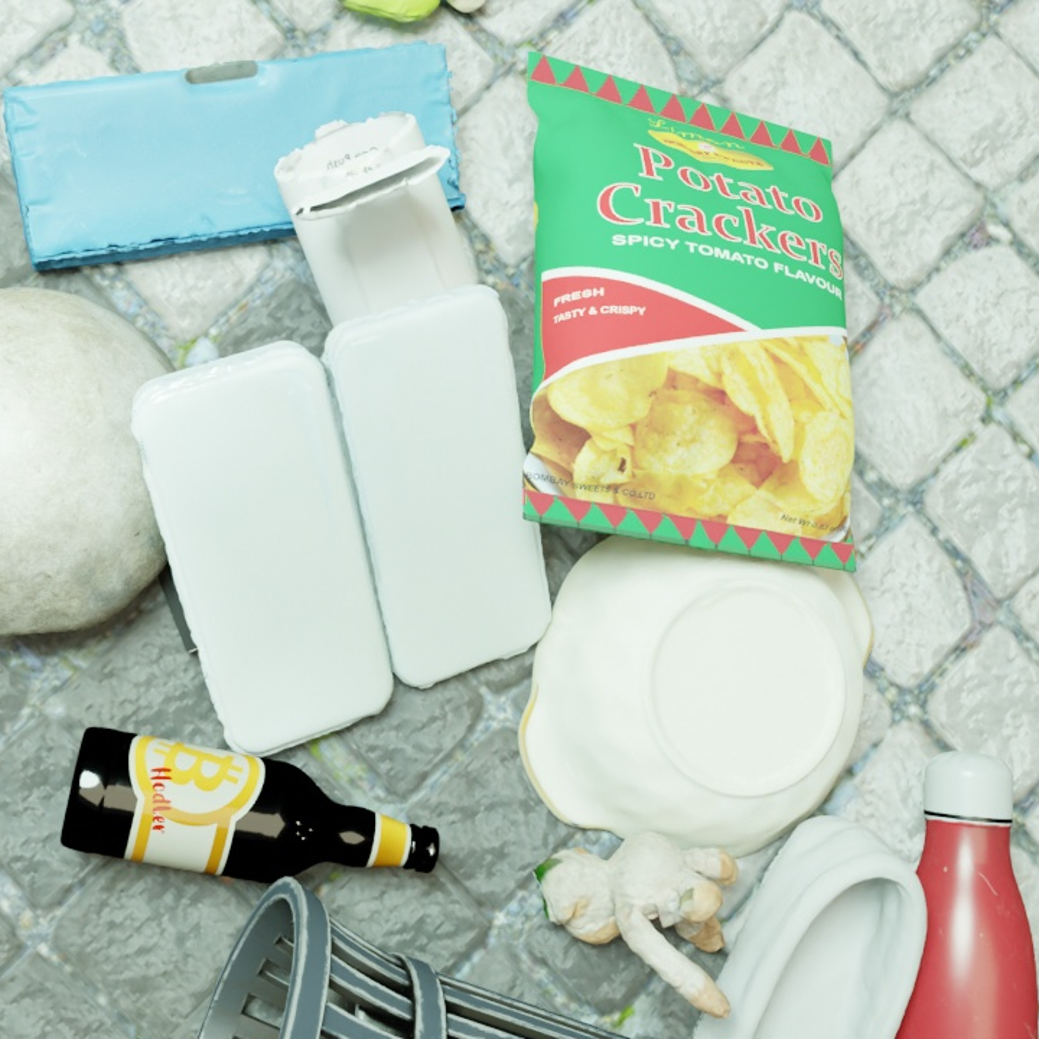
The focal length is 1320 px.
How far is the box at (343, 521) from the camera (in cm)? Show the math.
Edge pixels: (164, 550), (524, 440)
True span ~ 18.2 cm
Span in pixels = sqrt((524 - 164)**2 + (550 - 440)**2) = 376 px
Depth = focal length * true span / span in pixels = 1320 * 18.2 / 376 = 63.9 cm
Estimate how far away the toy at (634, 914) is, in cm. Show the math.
Edge pixels: (541, 890), (728, 1000)
True span ~ 11.0 cm
Span in pixels = sqrt((728 - 541)**2 + (1000 - 890)**2) = 217 px
Depth = focal length * true span / span in pixels = 1320 * 11.0 / 217 = 66.9 cm
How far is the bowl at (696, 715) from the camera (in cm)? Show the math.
Edge pixels: (531, 670), (858, 727)
True span ~ 17.4 cm
Span in pixels = sqrt((858 - 531)**2 + (727 - 670)**2) = 332 px
Depth = focal length * true span / span in pixels = 1320 * 17.4 / 332 = 69.2 cm
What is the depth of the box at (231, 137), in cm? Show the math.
Edge pixels: (15, 181), (453, 123)
True span ~ 22.7 cm
Span in pixels = sqrt((453 - 15)**2 + (181 - 123)**2) = 442 px
Depth = focal length * true span / span in pixels = 1320 * 22.7 / 442 = 67.8 cm
